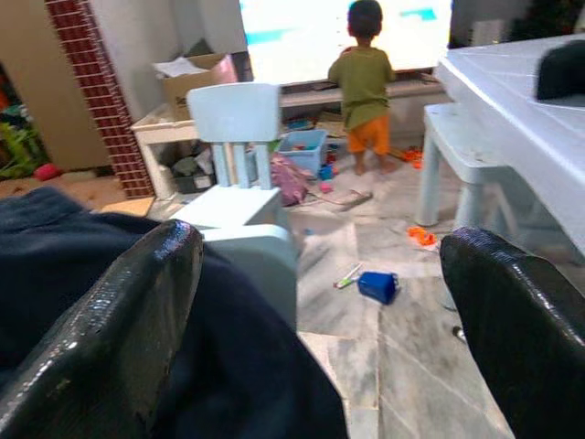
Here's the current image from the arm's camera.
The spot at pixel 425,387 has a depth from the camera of 33.0 in.
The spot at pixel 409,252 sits 47.0 in from the camera.
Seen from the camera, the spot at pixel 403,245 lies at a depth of 48.4 in.
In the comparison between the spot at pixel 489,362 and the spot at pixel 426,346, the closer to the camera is the spot at pixel 489,362.
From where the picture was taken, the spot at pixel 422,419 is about 31.1 in away.
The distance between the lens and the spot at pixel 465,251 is 3.5 in.
